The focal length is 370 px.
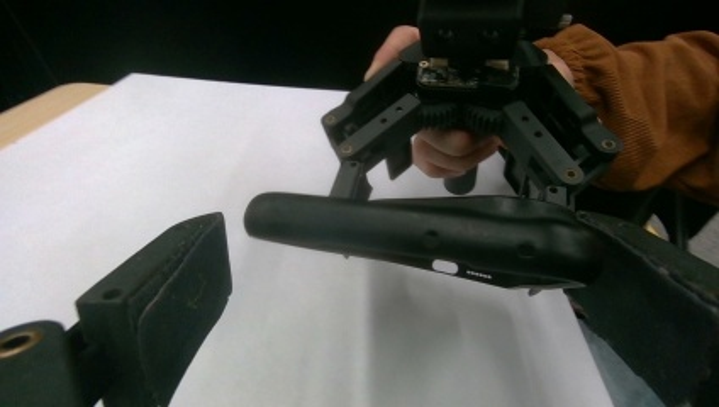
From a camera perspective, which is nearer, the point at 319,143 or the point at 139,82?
the point at 319,143

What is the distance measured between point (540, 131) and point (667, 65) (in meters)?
0.241

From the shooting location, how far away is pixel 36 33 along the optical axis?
3.523ft

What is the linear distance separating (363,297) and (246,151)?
21.0 cm

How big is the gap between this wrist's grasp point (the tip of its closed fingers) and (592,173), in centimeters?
9.9

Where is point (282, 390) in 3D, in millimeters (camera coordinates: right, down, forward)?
(-41, 98, 192)

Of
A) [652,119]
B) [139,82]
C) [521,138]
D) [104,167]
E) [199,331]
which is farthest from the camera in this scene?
[139,82]

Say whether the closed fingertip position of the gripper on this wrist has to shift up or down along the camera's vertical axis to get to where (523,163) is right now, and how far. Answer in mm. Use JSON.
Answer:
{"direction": "up", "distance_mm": 26}

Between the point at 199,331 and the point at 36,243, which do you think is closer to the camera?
the point at 199,331

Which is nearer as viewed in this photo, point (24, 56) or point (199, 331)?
point (199, 331)

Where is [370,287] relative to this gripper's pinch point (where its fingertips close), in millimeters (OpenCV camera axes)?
(-3, 50, 136)

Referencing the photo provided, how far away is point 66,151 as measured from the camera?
0.351 meters

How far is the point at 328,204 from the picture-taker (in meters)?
0.101

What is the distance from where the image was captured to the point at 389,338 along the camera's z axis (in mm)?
220

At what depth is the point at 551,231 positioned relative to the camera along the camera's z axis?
8.9 cm

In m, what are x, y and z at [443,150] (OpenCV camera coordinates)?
(0.048, -0.030, 0.211)

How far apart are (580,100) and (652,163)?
20.7cm

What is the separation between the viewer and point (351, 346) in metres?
0.214

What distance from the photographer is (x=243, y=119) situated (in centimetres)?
43.0

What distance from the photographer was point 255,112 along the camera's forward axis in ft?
1.461

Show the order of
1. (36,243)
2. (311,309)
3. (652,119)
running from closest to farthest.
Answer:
1. (311,309)
2. (36,243)
3. (652,119)

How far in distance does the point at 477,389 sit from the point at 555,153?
0.431 feet

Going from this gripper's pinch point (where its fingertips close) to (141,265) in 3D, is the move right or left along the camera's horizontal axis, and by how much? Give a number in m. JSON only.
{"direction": "left", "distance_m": 0.050}

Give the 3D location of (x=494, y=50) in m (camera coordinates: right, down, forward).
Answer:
(0.061, -0.070, 0.166)

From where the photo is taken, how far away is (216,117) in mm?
427

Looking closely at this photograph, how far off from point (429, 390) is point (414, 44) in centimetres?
18.9
